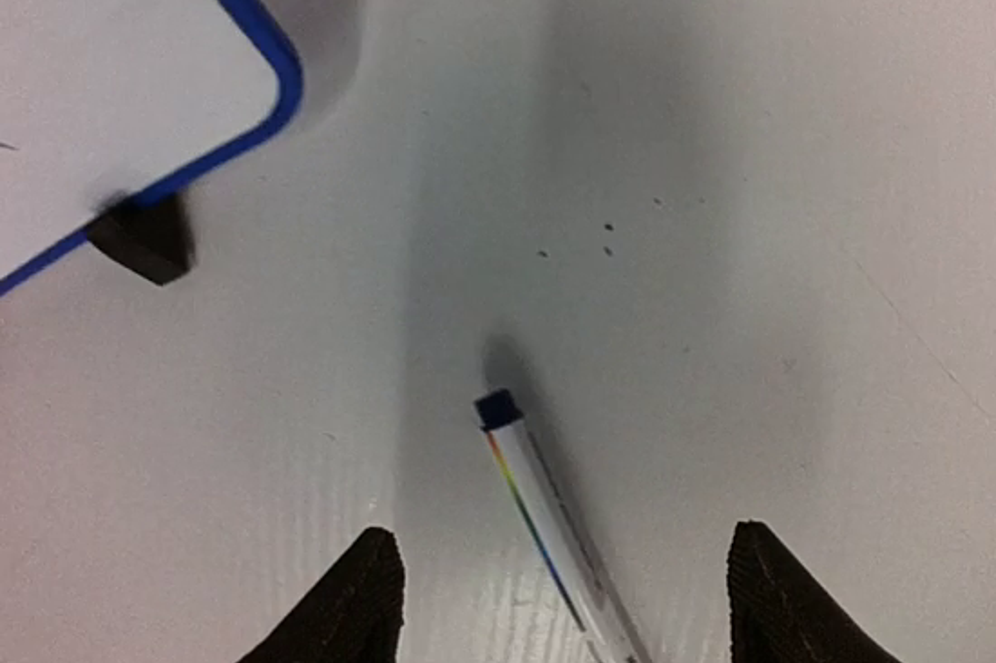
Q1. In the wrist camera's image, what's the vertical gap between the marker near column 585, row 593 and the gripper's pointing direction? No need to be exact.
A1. Down: 6 cm

